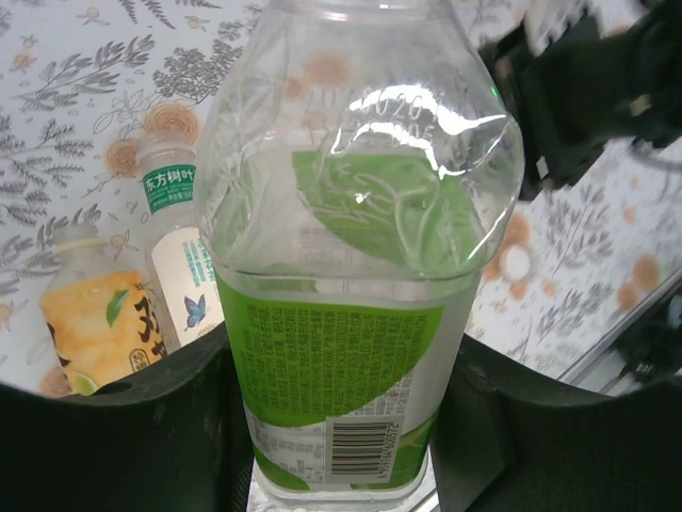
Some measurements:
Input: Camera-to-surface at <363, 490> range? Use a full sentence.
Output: The photo places the surface at <363, 490> at a depth of 4.3 inches.
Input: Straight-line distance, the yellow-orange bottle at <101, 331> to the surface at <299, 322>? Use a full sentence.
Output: A straight line from the yellow-orange bottle at <101, 331> to the surface at <299, 322> would be 9.0 inches long.
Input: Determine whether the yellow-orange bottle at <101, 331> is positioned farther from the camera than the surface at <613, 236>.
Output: Nope
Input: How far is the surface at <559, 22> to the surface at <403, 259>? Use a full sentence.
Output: The segment joining the surface at <559, 22> and the surface at <403, 259> has a length of 9.2 inches.
